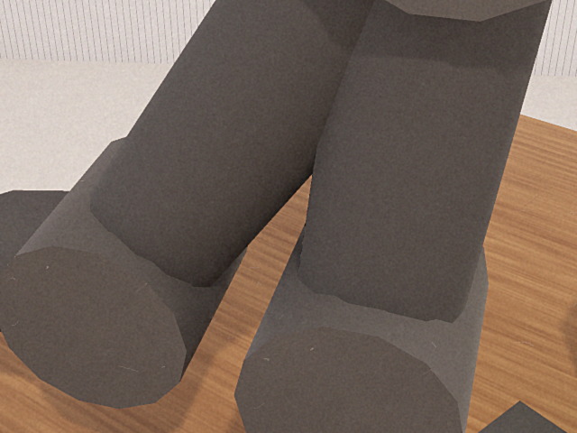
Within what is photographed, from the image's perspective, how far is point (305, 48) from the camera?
35.0 cm

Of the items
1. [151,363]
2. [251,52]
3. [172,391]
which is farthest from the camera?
[172,391]

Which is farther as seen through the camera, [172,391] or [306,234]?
[172,391]

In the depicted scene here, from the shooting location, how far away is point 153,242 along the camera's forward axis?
1.432 ft

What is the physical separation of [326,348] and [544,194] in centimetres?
51.0

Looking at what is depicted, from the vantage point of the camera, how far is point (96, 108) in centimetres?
268.9

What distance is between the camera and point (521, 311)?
0.722 m

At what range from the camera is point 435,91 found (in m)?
0.337

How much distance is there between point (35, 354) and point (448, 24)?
27.9 centimetres

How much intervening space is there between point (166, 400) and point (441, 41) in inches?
15.52

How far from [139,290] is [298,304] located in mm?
78

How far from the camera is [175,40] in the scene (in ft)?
9.444

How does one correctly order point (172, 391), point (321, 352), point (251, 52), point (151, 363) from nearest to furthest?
1. point (251, 52)
2. point (321, 352)
3. point (151, 363)
4. point (172, 391)

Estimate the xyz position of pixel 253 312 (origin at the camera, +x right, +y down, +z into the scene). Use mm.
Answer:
(-26, 73, 722)

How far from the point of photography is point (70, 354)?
47.8 cm

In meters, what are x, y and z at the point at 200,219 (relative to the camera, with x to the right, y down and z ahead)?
(-0.039, 0.001, 0.421)

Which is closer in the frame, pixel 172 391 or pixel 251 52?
pixel 251 52

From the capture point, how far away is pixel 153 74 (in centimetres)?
286.5

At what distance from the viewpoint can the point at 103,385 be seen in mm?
485

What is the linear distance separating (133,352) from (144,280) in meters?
0.047

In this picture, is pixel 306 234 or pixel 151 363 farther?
pixel 151 363

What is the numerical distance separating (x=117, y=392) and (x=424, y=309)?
0.174 metres

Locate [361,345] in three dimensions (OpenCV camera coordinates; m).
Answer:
(0.030, 0.053, 0.391)
